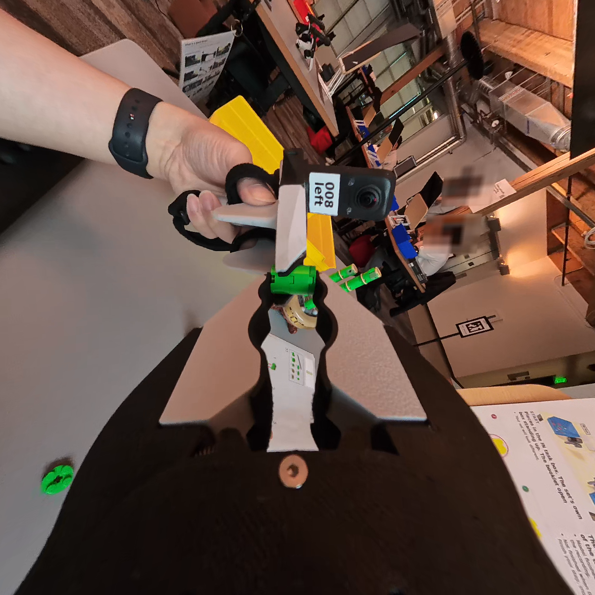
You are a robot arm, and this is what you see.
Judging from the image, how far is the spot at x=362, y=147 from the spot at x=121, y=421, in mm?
Best guess: 3916 millimeters.

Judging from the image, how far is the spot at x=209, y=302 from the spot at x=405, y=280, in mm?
Best guess: 2873 millimeters.

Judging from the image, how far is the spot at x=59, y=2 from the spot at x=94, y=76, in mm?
Best guess: 1904 millimeters.

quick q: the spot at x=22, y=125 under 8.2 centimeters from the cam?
no

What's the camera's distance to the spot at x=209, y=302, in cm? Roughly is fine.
That's 34 centimeters.

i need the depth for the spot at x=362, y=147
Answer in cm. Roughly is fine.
Looks like 330 centimeters.

